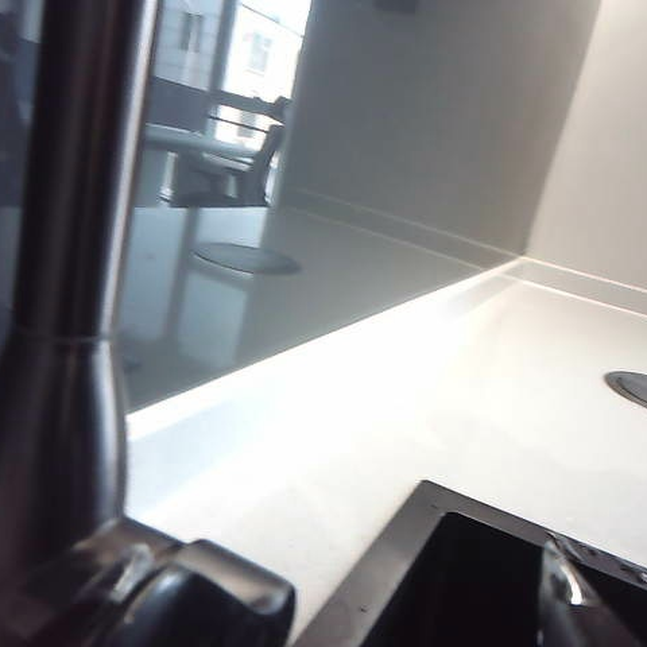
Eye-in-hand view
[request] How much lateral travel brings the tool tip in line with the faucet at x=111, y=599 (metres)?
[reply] left: 0.031
